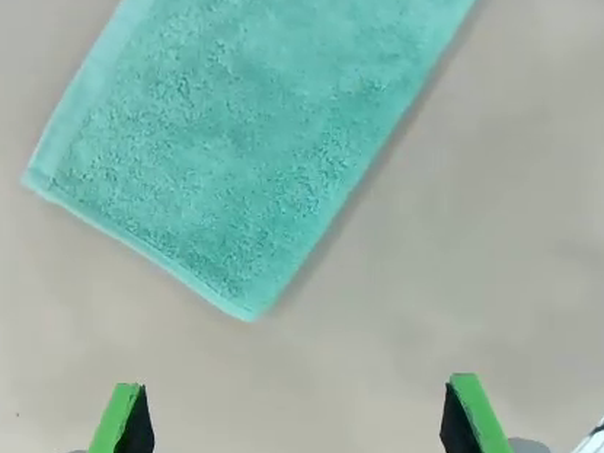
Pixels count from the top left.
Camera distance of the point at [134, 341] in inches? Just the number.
12.9

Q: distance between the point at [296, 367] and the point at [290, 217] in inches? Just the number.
4.0

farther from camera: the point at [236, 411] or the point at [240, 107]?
point at [236, 411]

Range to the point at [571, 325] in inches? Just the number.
13.7

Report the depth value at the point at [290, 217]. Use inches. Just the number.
12.3

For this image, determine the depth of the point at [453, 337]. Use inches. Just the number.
13.5

